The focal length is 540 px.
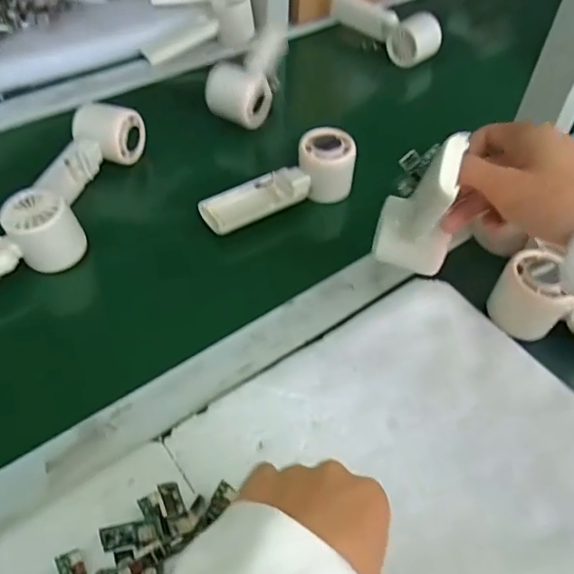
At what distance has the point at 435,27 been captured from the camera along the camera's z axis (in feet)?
2.343

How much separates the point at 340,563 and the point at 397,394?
0.686ft

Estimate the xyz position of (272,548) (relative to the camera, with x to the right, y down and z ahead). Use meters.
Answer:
(-0.005, 0.092, 0.191)

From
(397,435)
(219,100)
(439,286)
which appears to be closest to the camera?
(397,435)

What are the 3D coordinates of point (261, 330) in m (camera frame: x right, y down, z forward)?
(-0.021, 0.036, 0.449)

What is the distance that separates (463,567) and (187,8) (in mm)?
726

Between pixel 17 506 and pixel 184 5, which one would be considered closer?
pixel 17 506

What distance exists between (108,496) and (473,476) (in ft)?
0.794

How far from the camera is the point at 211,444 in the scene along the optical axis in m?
0.373

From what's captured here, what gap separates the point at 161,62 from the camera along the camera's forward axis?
2.352ft

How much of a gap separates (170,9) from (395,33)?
0.306 metres

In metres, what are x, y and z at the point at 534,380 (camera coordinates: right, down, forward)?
(0.191, 0.072, 0.418)

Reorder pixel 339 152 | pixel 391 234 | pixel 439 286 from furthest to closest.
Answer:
1. pixel 339 152
2. pixel 439 286
3. pixel 391 234

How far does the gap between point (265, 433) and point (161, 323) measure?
0.268 m

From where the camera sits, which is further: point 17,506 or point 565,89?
point 565,89

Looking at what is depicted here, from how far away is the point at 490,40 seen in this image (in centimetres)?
104.4

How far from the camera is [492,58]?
106.6cm

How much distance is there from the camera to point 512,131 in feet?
1.161

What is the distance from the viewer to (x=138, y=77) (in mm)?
702

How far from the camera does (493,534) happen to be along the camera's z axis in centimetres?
34.6

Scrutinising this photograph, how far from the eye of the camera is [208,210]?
51.2cm

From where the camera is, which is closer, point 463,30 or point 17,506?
point 17,506

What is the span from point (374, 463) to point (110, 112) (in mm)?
432
